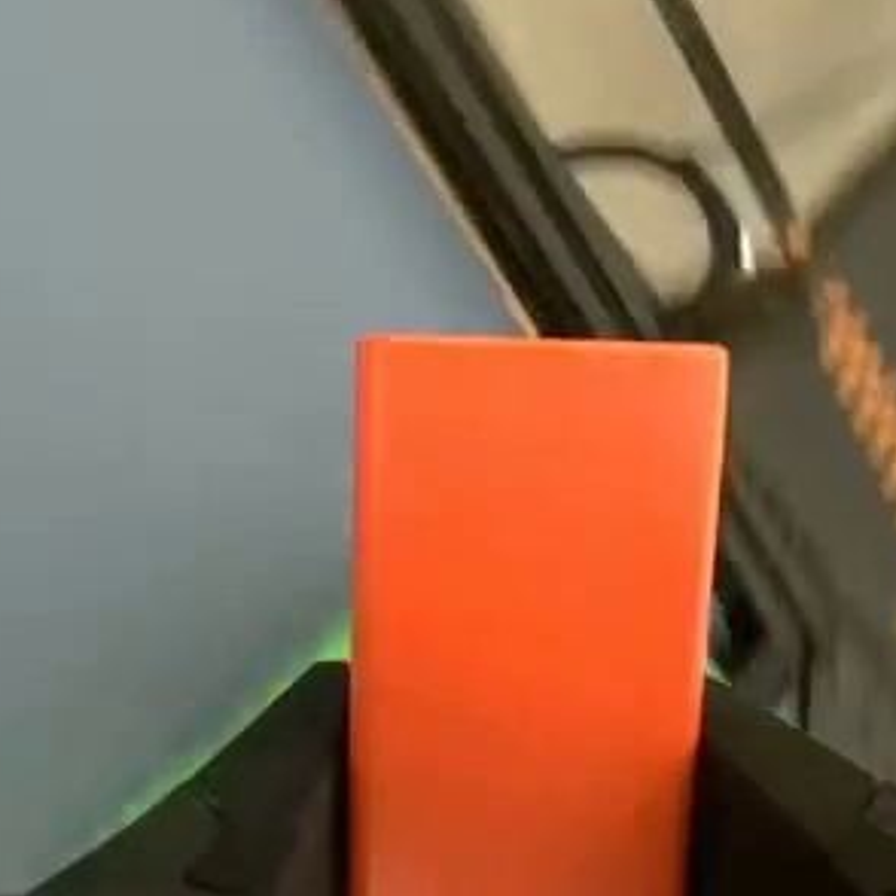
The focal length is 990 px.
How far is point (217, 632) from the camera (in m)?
0.216
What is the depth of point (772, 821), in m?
0.071
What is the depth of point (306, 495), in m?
0.227
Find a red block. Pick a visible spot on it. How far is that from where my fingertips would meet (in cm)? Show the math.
Where the fingertips would meet: at (491, 695), depth ≈ 10.9 cm
Red block: at (537, 665), depth ≈ 8.2 cm
Ahead = object depth - fingertip depth = 8.2 - 10.9 = -2.7 cm
Right of the fingertips ≈ 0.1 cm
Down from the fingertips ≈ -0.7 cm
Distance = √(ahead² + right² + down²) = √((-2.7)² + 0.1² + (-0.7)²) = 2.8 cm
